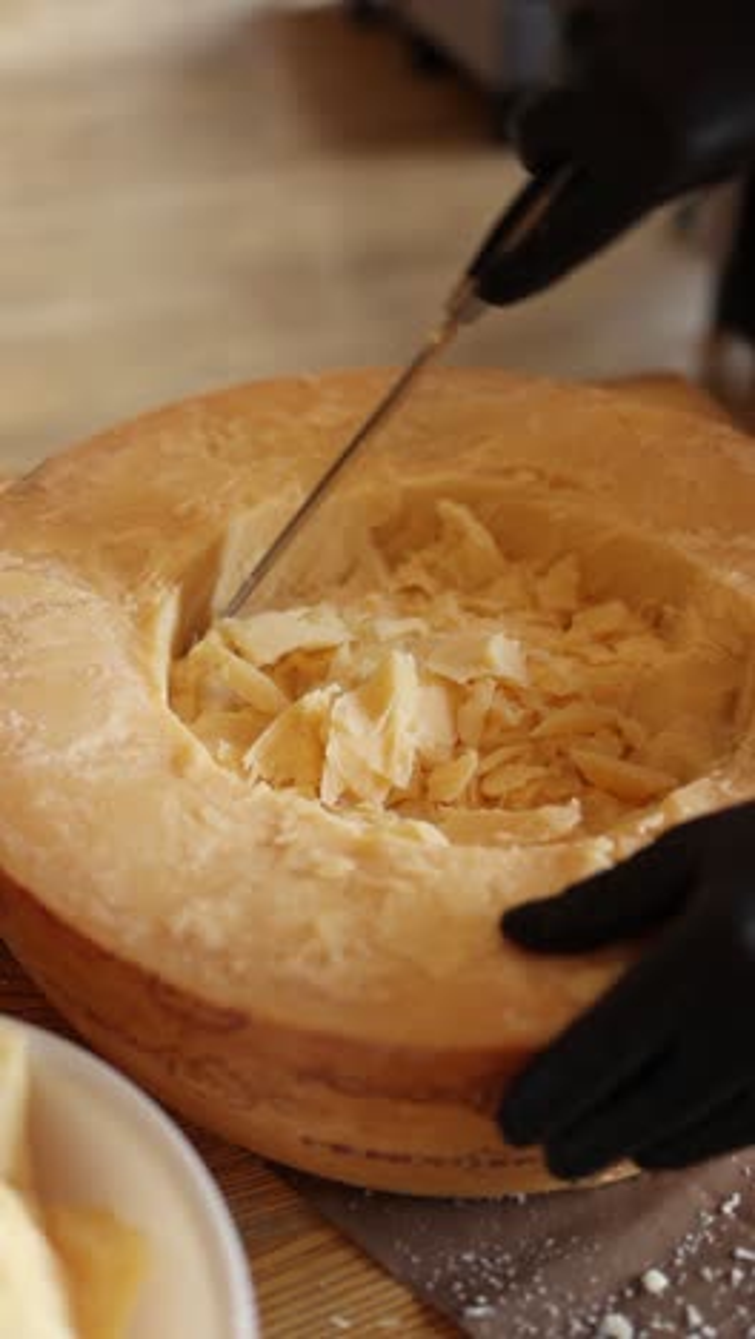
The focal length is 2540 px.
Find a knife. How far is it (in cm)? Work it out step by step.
Location: (410, 379)
Opposite edges: (233, 613), (564, 167)
Span in the image = sqrt((564 - 233)^2 + (613 - 167)^2) = 555 px
Actual span: about 25.0 cm
Depth = focal length * actual span / span in the image = 2540 * 25.0 / 555 = 114.4 cm
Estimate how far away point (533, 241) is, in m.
1.125
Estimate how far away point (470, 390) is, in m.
1.289
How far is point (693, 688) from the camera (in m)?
1.127
